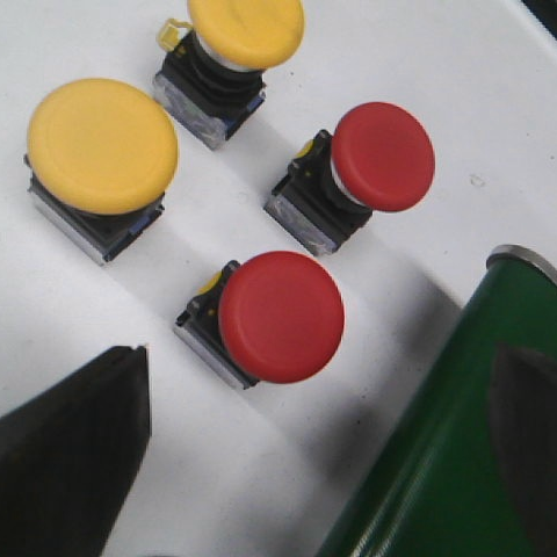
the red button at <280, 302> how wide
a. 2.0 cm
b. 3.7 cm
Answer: b. 3.7 cm
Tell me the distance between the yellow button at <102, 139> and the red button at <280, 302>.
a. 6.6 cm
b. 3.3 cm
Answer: a. 6.6 cm
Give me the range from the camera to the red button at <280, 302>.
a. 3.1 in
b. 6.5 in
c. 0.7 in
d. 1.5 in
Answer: b. 6.5 in
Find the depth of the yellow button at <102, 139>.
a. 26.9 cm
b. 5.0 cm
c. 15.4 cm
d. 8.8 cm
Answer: c. 15.4 cm
